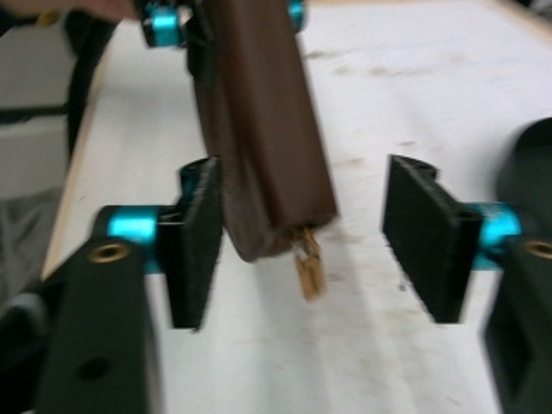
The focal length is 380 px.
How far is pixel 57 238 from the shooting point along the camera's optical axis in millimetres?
241

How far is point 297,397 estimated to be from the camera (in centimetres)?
17.6

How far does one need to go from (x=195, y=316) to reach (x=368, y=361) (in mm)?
134

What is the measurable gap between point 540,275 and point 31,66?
7.678 ft

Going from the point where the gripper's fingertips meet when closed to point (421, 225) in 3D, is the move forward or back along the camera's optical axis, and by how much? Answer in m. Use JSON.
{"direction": "back", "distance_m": 0.023}

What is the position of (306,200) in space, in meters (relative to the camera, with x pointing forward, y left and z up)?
(0.126, -0.010, 0.002)

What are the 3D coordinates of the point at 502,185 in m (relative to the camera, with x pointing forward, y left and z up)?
(0.251, -0.152, 0.014)

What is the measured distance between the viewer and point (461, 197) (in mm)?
265

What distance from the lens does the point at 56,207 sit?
1.151ft

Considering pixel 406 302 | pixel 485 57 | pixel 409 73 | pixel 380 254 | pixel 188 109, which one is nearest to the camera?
pixel 406 302

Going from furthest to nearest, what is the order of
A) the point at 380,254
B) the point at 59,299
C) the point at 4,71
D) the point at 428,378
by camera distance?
1. the point at 4,71
2. the point at 380,254
3. the point at 428,378
4. the point at 59,299

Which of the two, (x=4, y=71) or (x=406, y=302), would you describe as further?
(x=4, y=71)

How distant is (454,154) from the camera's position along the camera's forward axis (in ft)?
0.98

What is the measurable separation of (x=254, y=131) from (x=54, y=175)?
1.43m

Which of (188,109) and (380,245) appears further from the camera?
(188,109)

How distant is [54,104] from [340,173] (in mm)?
1760

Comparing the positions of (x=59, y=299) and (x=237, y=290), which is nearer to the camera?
(x=59, y=299)

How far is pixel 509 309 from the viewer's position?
72 millimetres

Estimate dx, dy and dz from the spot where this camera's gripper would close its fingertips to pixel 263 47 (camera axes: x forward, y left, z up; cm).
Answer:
(2.1, 1.3, 6.3)

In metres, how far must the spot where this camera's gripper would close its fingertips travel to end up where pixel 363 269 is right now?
0.12

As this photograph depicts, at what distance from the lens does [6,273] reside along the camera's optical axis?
0.30 m

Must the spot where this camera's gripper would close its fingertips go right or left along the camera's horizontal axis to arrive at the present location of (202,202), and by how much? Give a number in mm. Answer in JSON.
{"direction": "left", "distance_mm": 25}

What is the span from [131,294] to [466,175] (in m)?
0.28

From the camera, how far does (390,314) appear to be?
0.20m

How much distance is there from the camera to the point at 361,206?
260mm

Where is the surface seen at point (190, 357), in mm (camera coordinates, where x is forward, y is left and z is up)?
(189, 43, -76)

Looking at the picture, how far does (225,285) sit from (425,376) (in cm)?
11.4
